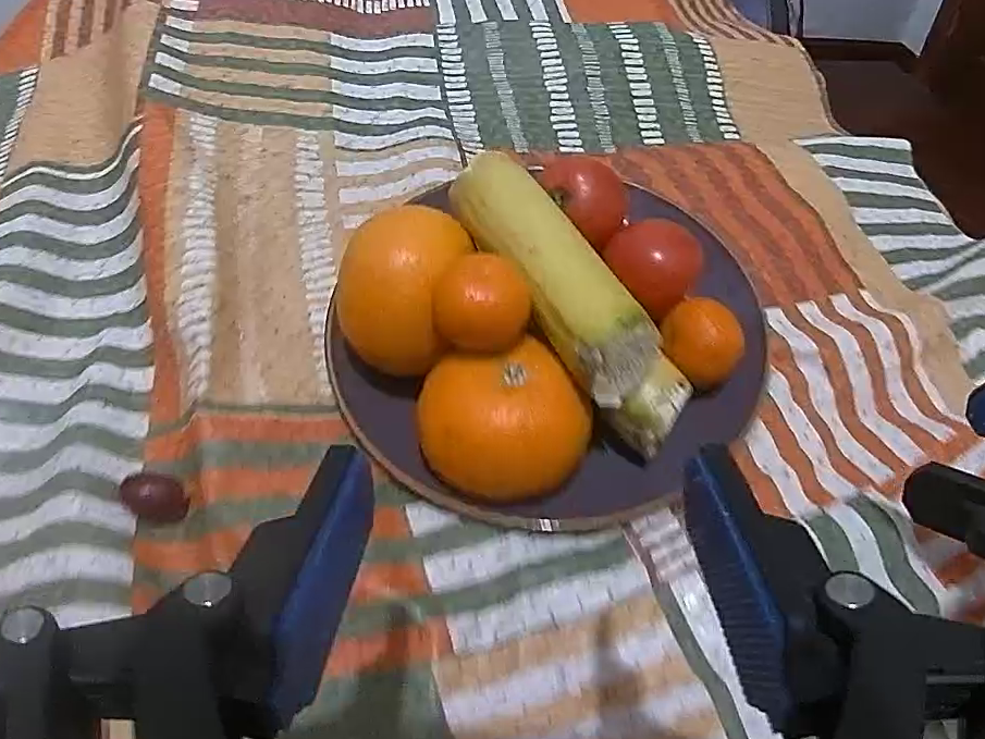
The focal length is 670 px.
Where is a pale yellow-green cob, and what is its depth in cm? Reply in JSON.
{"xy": [599, 330], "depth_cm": 22.2}
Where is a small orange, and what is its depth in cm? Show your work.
Position in the image: (702, 335)
Endpoints: (674, 307), (733, 369)
Size in the image = √((733 - 674)² + (369 - 307)²) = 86 px
Real size ≈ 3.6 cm
Depth = focal length × real size / size in the image = 670 × 3.6 / 86 = 28.0 cm
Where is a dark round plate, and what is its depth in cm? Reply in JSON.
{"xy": [612, 488], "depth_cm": 24.7}
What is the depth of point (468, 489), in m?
0.228
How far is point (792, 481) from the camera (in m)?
0.252
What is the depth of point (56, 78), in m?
0.363
